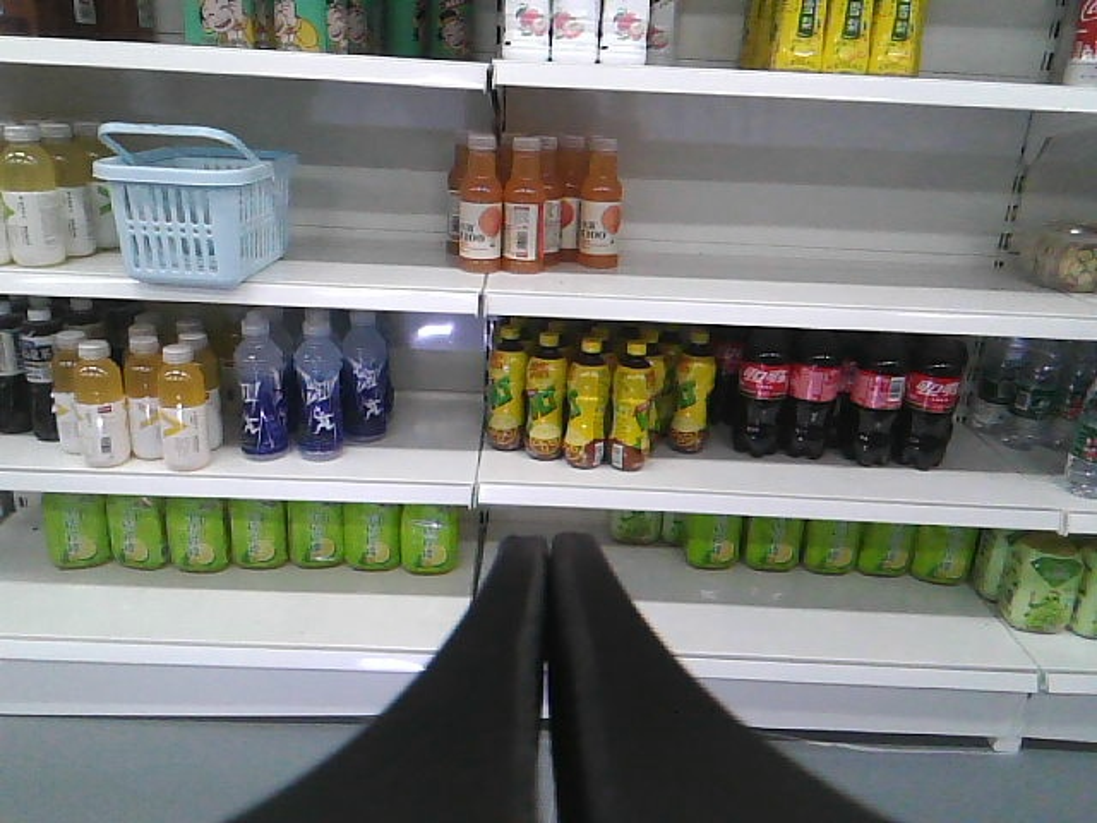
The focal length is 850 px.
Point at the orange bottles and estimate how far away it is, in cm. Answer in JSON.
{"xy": [523, 203], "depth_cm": 123.5}
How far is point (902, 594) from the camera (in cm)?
148.3
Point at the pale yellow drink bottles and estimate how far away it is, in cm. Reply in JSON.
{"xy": [36, 189], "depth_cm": 113.3}
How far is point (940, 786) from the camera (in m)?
1.30
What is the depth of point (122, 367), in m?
1.30
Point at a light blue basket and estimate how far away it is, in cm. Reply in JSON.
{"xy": [182, 232], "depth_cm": 108.4}
